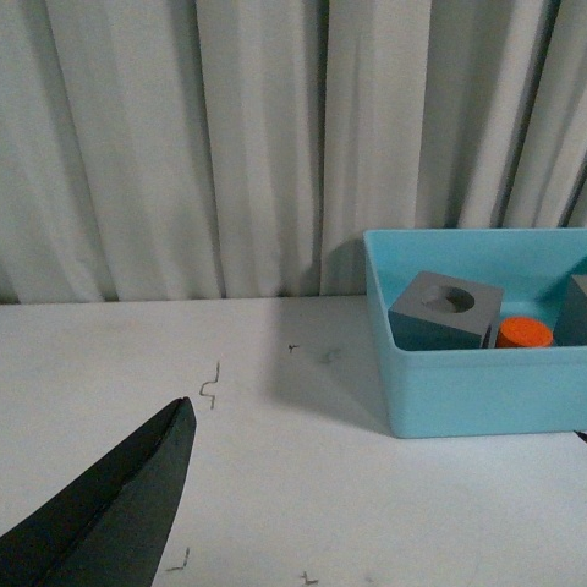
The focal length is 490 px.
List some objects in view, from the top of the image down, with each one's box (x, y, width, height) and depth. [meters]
1. gray block with hole: [388, 271, 115, 80], 0.456 m
2. orange cylinder: [495, 316, 58, 33], 0.467 m

